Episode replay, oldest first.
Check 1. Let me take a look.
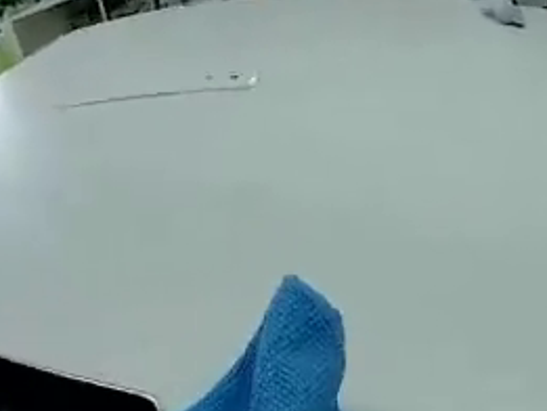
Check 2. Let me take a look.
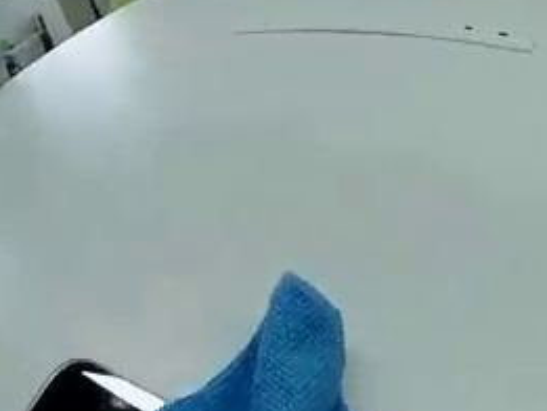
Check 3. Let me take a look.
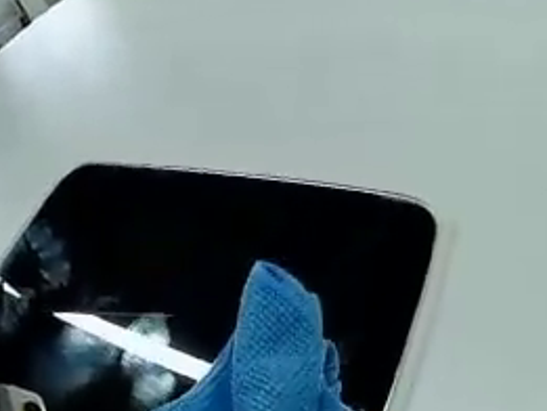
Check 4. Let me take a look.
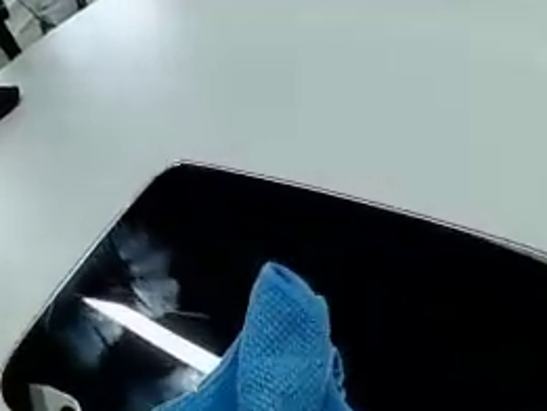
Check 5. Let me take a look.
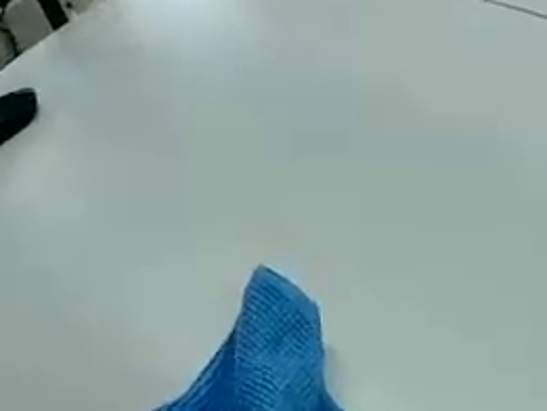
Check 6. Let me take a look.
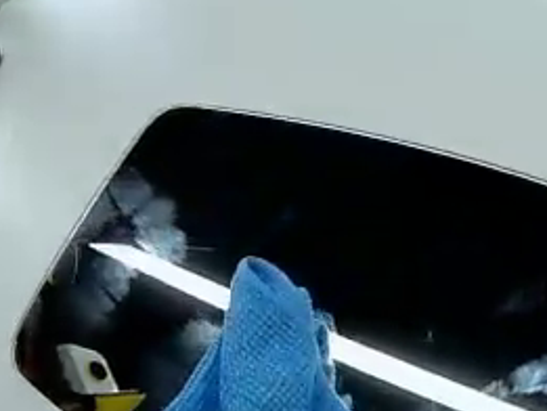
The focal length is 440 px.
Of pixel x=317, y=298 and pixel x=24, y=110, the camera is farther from pixel x=24, y=110.
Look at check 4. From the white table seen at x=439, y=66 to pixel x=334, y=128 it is 99 mm.
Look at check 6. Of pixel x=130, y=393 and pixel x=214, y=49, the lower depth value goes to pixel x=130, y=393.
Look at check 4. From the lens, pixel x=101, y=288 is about 194 mm away.
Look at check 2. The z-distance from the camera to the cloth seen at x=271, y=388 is 103 mm.
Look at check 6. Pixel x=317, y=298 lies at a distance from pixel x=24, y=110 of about 295 mm.
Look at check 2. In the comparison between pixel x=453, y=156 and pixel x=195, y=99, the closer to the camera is pixel x=453, y=156.
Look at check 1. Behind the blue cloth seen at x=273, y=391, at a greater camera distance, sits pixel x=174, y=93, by 415 mm.
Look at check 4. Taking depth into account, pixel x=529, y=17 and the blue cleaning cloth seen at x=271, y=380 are 382 mm apart.
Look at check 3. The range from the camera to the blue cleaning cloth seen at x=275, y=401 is 99 mm.
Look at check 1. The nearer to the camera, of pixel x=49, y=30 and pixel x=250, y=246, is pixel x=250, y=246.
